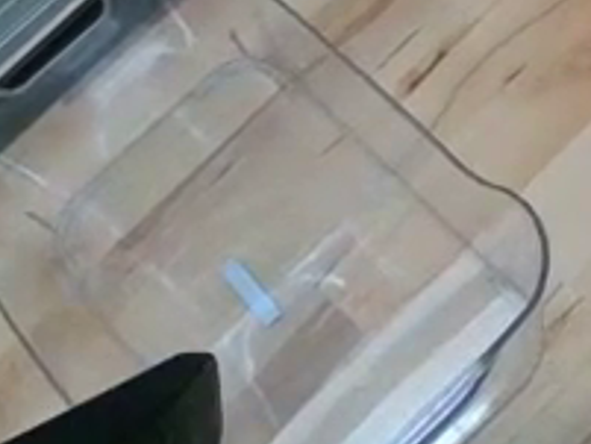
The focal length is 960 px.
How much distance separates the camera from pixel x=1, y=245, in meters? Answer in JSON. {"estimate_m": 0.516}
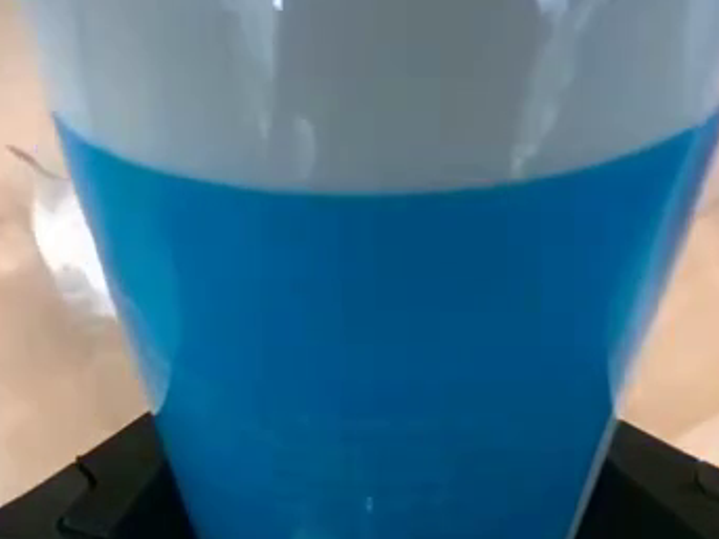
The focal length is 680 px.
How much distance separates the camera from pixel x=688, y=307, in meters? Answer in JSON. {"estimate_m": 0.229}
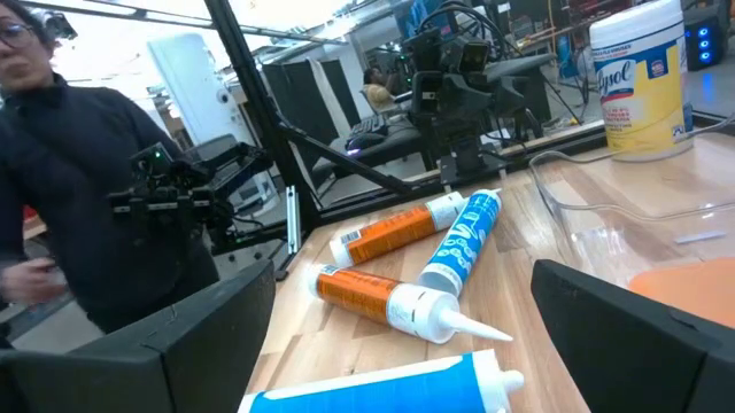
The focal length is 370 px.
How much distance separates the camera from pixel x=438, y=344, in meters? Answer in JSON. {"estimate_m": 0.363}
